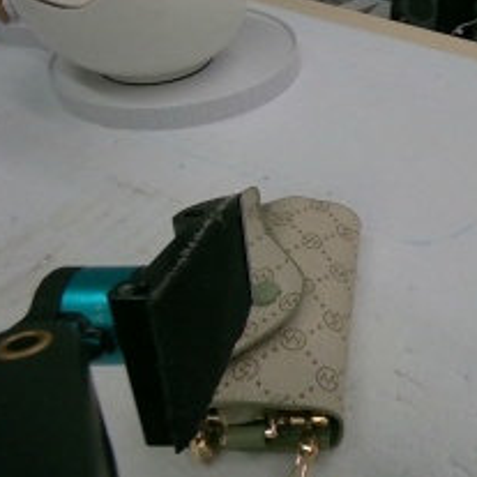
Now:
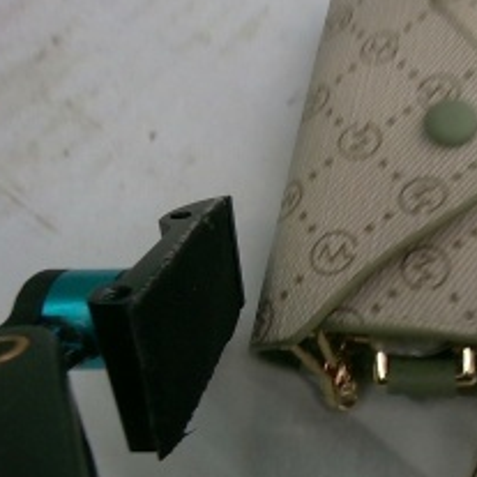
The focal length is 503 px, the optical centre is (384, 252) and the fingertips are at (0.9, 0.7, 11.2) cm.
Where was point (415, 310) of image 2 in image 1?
[237, 391]
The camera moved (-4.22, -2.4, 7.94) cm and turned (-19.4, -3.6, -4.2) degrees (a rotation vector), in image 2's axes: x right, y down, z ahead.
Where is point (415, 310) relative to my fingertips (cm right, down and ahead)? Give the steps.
Match in image 1: (237, 391)
Lens distortion: small
Without the rotation = (237, 391) rotated by (19.4, 3.6, 4.2) degrees = (272, 207)
Parallax in x = 272 − 415 = -143 px
Pixels from centre = 272 − 384 = -112 px
Depth = (focal length × move right − pixels from centre × move ahead) / parallax = (503 × (-4.22) − (-112) × 7.94) / (-143) = (-2122.66 − (-889.28)) / (-143) = -1233.38 / (-143) = 8.6 cm
Right of the camera = (x − centre x) × depth / focal length = (415 − 384) × 8.6 / 503 = 0.5 cm
Down from the camera = (y − centre y) × depth / focal length = (310 − 252) × 8.6 / 503 = 1.0 cm
Offset = (right, down, depth) − fingertips = (0.5, 1.0, 8.6) − (0.9, 0.7, 11.2) = (-0.4, 0.3, -2.6) cm
Would the fingertips close on that exact spot? maybe
